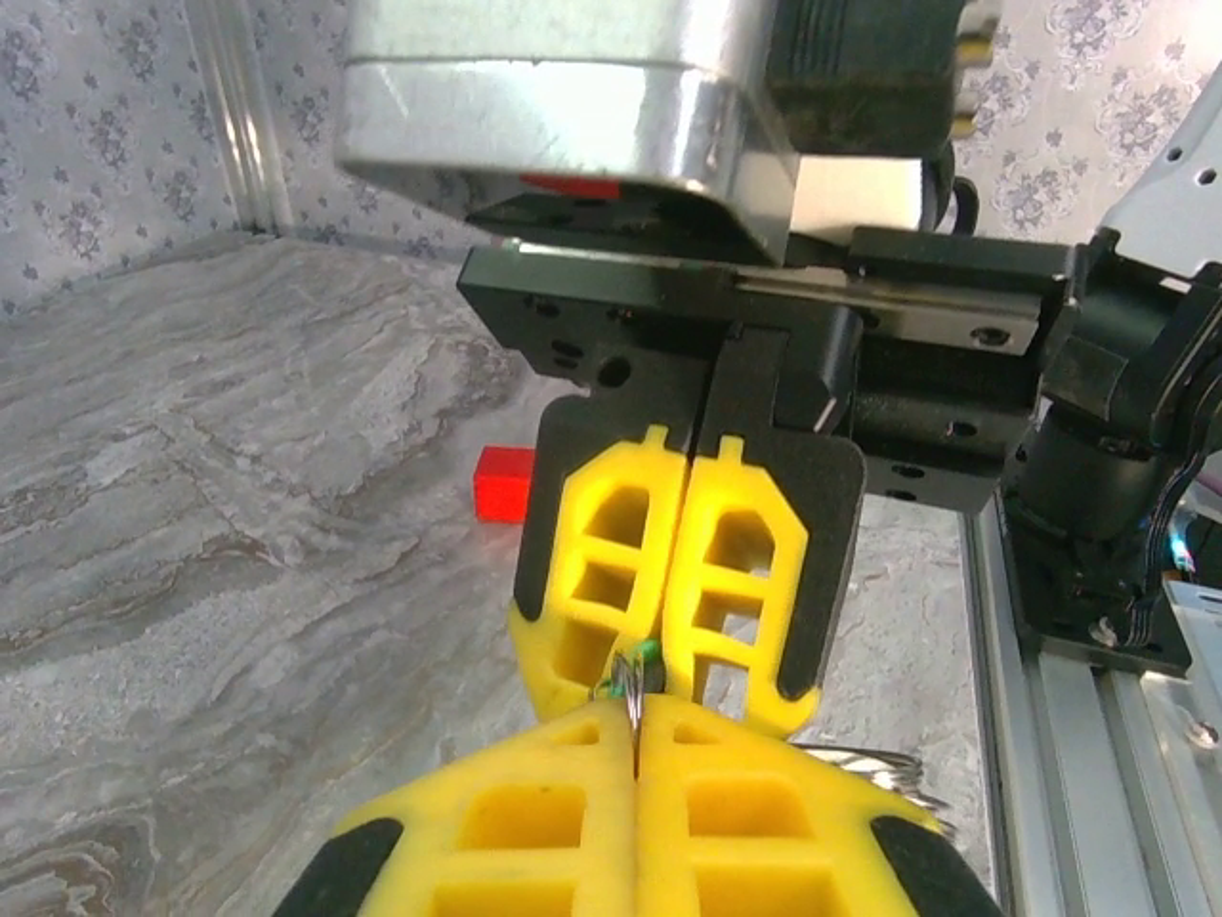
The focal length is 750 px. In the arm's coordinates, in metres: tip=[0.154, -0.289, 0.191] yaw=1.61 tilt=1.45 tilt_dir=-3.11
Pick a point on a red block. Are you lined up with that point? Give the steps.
Red block: at (501, 484)
Spot straight below the gripper: below the image
Gap right in the image ≈ -0.061 m
Gap up in the image ≈ 0.257 m
Image right, in the arm's axes = (cos(yaw), sin(yaw)) = (cos(1.61), sin(1.61)) = (-0.039, 0.999)
Image up, in the arm's axes = (-sin(yaw), cos(yaw)) = (-0.999, -0.039)
Move = gap right × image right + gap up × image up = -0.061 × (-0.039, 0.999) + 0.257 × (-0.999, -0.039) = (-0.254, -0.071) m
New position = tip + move = (0.154, -0.289) + (-0.254, -0.071) = (-0.100, -0.360) m
Length of the move = √((-0.254)² + (-0.071)²) = 0.264 m
Lined up (within 0.02 m)? 0.264 ≥ 0.02, so no
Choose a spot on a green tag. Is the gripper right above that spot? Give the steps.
Green tag: at (646, 652)
Spot straight below the gripper: below the image
Gap right in the image ≈ 0.003 m
Gap up in the image ≈ 0.022 m
Image right, in the arm's axes = (cos(yaw), sin(yaw)) = (cos(1.61), sin(1.61)) = (-0.039, 0.999)
Image up, in the arm's axes = (-sin(yaw), cos(yaw)) = (-0.999, -0.039)
Move = gap right × image right + gap up × image up = 0.003 × (-0.039, 0.999) + 0.022 × (-0.999, -0.039) = (-0.022, 0.002) m
New position = tip + move = (0.154, -0.289) + (-0.022, 0.002) = (0.132, -0.287) m
Length of the move = √((-0.022)² + 0.002²) = 0.022 m
Lined up (within 0.02 m)? 0.022 ≥ 0.02, so no
